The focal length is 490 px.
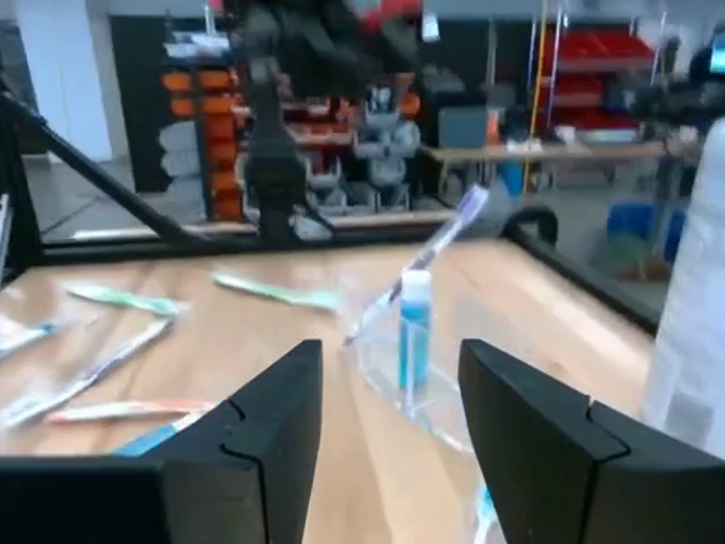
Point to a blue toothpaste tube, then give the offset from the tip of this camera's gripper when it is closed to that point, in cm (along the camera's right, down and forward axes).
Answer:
[416, 340], offset (3.3, 3.2, 25.5)

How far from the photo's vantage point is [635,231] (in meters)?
3.215

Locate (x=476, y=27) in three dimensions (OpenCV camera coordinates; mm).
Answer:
(1013, -2177, 4384)

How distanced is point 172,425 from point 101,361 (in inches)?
6.08

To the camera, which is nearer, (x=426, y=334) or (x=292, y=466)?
(x=292, y=466)

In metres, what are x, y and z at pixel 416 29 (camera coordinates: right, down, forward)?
(0.049, -0.222, 0.448)

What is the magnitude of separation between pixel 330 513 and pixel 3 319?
45.5 centimetres

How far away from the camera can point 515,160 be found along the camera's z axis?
232.2cm

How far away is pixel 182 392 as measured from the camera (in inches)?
15.72

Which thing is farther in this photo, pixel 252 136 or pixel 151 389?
pixel 252 136

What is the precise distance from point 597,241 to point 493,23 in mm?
2388

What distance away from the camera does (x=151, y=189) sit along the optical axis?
347.8cm

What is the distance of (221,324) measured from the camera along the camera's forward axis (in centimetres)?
51.3

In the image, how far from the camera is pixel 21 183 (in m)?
0.639

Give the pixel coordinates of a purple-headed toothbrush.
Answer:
(440, 244)

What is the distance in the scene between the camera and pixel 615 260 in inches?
112.69

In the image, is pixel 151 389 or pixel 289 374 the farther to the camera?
pixel 151 389

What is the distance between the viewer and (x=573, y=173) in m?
4.555

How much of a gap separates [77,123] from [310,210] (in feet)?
13.657
